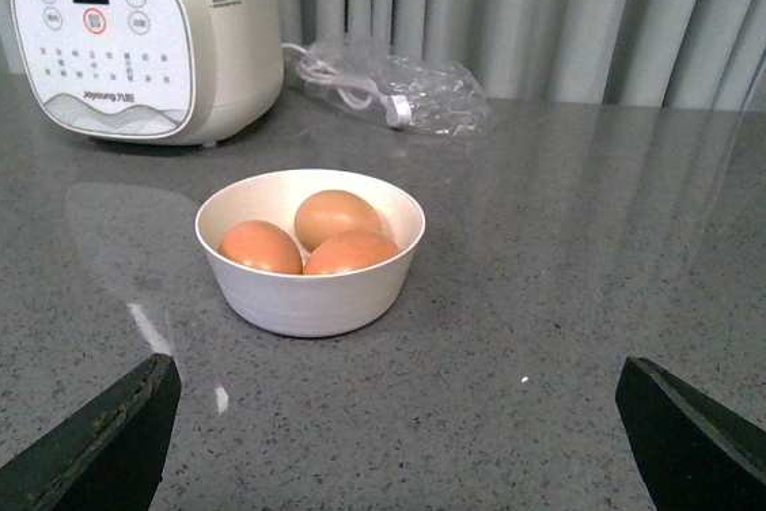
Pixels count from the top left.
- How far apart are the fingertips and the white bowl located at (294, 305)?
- Distance from the claw tips to the white bowl is estimated at 6.1 inches.
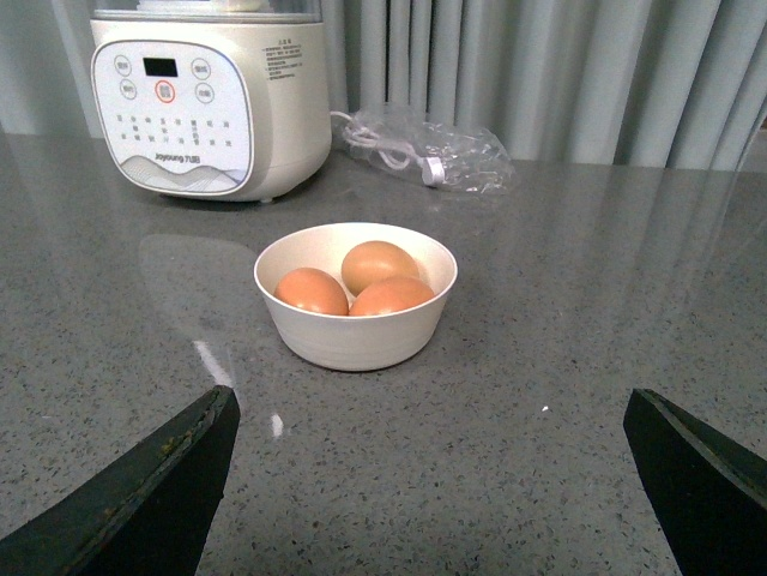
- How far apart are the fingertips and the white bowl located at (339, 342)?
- Distance from the claw tips to the white bowl is estimated at 6.0 inches.
